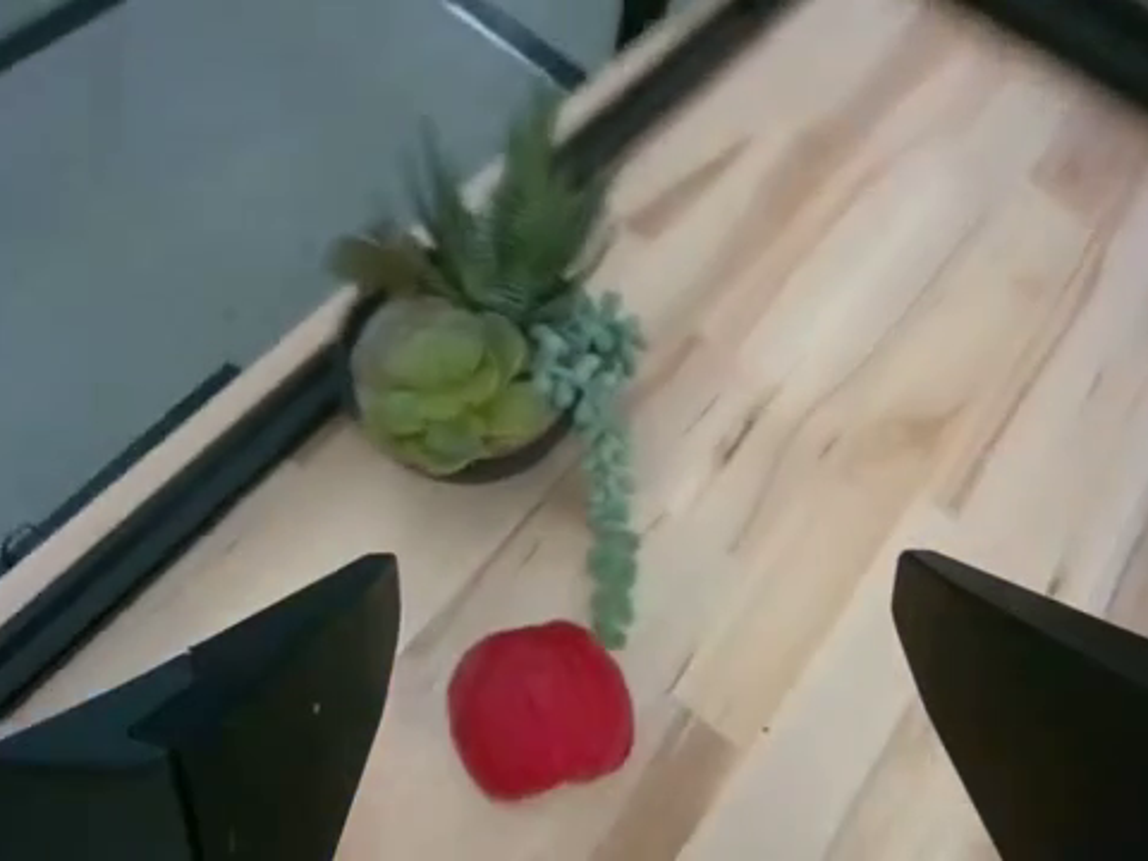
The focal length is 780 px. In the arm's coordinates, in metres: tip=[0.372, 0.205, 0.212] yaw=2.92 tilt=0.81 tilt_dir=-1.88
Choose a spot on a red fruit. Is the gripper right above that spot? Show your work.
Red fruit: pixel (536, 709)
Going straight down, the gripper lands at: (579, 717)
Error right in the picture ≈ -0.014 m
Error up in the picture ≈ 0.002 m
Picture right, in the arm's axes = (cos(yaw), sin(yaw)) = (cos(2.92), sin(2.92)) = (-0.976, 0.220)
Picture up, in the arm's axes = (-sin(yaw), cos(yaw)) = (-0.220, -0.976)
Move = error right · picture right + error up · picture up = -0.014 · (-0.976, 0.220) + 0.002 · (-0.220, -0.976) = (0.013, -0.005) m
Target = tip + move = (0.372, 0.205) + (0.013, -0.005) = (0.385, 0.200) m
Length of the move = √(0.013² + (-0.005)²) = 0.014 m
Lined up (within 0.02 m)? 0.014 < 0.02, so yes
